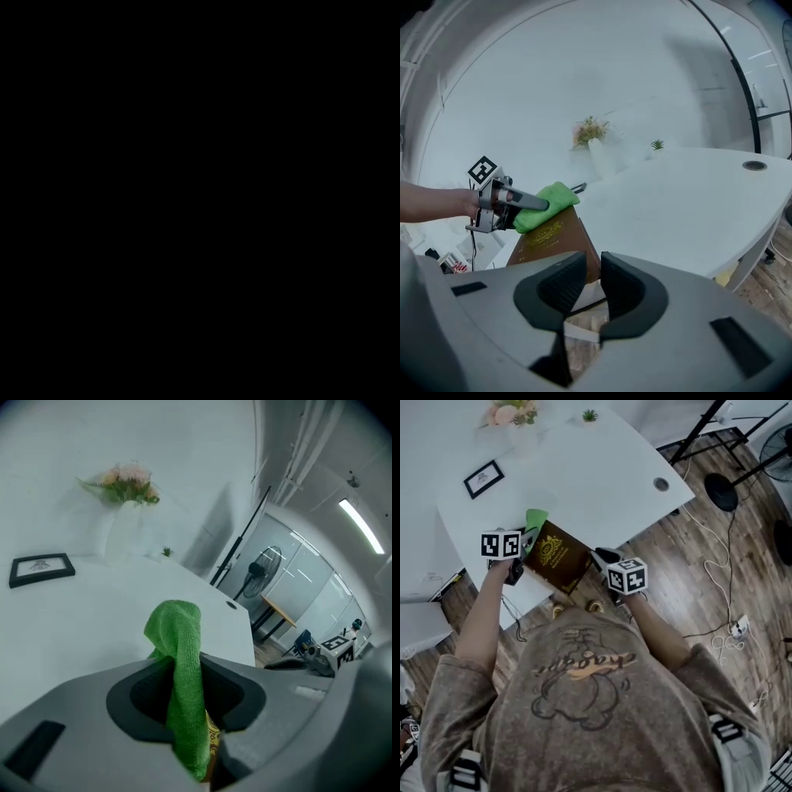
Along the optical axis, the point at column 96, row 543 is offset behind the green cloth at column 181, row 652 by 18.9 cm.
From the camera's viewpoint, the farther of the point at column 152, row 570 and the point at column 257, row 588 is the point at column 257, row 588.
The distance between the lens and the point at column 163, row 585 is 38.2 cm.
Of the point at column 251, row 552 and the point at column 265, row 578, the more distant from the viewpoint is the point at column 251, row 552.
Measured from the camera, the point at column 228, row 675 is 6.5 cm away.
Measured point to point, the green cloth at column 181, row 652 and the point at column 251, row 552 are 301.9 cm apart.
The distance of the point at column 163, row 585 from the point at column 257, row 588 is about 151.6 cm.
